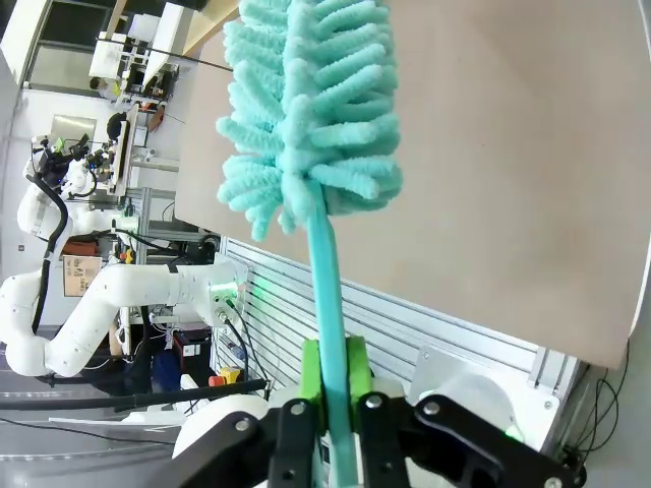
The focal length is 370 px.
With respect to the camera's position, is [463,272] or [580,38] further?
[463,272]

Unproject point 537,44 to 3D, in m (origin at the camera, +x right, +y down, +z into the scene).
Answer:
(0.211, -0.204, 0.273)

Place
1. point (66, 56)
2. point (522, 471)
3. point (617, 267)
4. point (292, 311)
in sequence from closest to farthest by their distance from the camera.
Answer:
point (522, 471)
point (617, 267)
point (292, 311)
point (66, 56)

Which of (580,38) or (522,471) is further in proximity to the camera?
(580,38)

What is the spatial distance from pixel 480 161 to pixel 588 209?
0.128 metres

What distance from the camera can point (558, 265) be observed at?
26.9cm

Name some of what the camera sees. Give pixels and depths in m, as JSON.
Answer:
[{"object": "teal duster", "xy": [306, 113], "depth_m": 0.115}]

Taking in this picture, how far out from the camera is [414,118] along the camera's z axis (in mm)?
429

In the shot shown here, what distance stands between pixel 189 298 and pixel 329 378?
90.1cm

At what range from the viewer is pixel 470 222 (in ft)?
1.172

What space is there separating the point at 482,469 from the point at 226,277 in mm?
936

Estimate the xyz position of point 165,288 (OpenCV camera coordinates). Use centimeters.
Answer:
(-39.4, 8.4, 89.5)

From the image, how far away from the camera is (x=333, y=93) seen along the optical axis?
0.116 m

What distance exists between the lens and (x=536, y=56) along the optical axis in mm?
276

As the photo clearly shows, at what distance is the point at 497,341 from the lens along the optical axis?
0.395 metres

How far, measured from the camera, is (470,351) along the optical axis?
0.424 m

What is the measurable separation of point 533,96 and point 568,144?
0.202 ft

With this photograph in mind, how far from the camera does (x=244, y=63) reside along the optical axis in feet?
0.405
